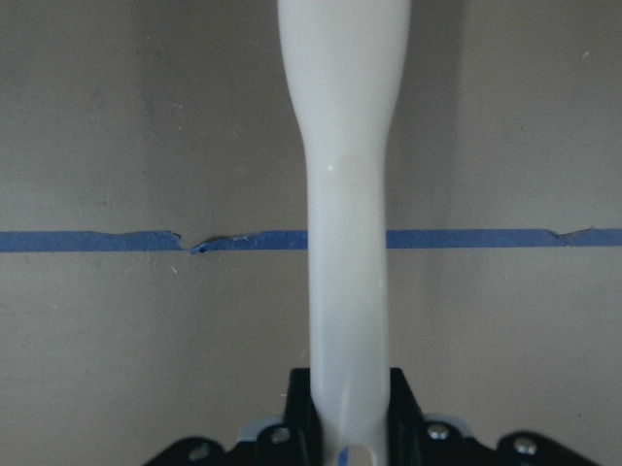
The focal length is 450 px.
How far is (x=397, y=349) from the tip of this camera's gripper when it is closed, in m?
0.093

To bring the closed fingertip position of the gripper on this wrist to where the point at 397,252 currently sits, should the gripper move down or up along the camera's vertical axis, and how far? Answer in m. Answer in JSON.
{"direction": "up", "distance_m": 0.048}

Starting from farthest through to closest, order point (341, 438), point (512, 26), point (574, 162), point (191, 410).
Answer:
1. point (191, 410)
2. point (574, 162)
3. point (512, 26)
4. point (341, 438)

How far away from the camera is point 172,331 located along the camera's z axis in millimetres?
229

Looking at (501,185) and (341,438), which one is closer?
(341,438)

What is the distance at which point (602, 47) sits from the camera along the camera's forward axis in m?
0.206

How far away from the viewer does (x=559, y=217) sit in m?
0.232

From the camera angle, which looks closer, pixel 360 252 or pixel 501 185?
pixel 360 252

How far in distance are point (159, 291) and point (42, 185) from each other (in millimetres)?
71

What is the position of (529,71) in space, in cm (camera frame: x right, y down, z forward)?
(9.8, -7.3, 20.7)

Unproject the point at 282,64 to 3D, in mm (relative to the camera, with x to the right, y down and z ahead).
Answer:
(-15, -72, 195)

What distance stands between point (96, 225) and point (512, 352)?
9.06 inches

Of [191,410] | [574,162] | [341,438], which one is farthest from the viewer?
[191,410]

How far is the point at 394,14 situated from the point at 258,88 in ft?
0.270

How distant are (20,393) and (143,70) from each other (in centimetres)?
17.7

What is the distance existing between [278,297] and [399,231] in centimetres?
7.0

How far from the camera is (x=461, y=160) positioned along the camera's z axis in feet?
0.711

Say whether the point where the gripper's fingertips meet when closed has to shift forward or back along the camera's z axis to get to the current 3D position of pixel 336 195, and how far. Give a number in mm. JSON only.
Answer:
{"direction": "back", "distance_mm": 30}

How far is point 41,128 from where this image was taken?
0.193 meters

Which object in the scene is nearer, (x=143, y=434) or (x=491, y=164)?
(x=491, y=164)

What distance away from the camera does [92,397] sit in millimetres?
236

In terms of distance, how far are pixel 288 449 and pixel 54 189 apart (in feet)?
0.531

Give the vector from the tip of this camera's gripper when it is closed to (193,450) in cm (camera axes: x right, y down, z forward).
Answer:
(-3.9, -0.9, -5.7)

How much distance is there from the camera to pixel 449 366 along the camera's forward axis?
0.831 feet

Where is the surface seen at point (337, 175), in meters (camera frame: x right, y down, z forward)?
(0.006, -0.016, 0.129)

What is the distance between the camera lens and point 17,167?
0.196m

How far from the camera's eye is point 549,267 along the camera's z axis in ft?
0.789
